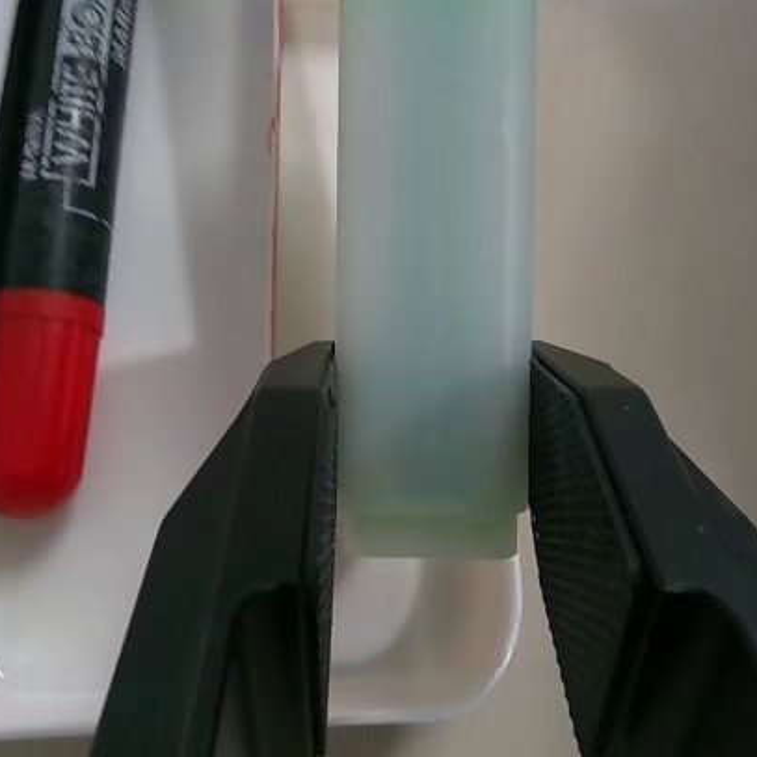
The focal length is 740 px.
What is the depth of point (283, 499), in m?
0.066
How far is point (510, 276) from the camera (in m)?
0.091
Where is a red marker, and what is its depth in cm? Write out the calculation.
Pixel: (43, 337)
Edge pixels: (16, 184), (113, 195)
Span in pixels = √((113 - 16)² + (195 - 184)²) = 98 px
Real span ≈ 1.5 cm
Distance = focal length · real span / span in pixels = 740 · 1.5 / 98 = 11.3 cm
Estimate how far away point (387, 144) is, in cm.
9.3
